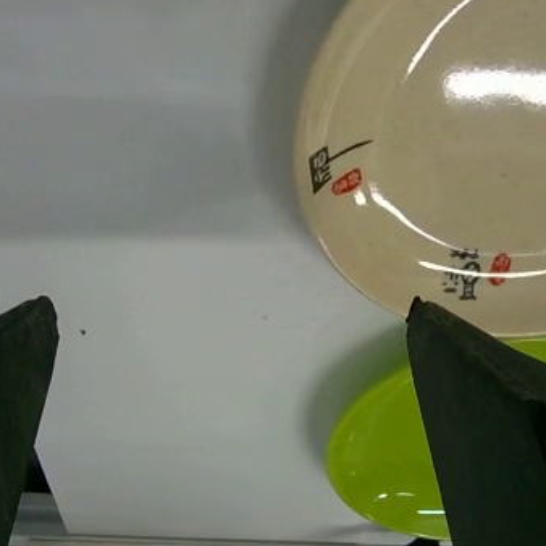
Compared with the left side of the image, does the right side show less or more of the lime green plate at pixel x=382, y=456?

more

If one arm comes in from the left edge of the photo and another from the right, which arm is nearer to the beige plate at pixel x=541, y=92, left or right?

right

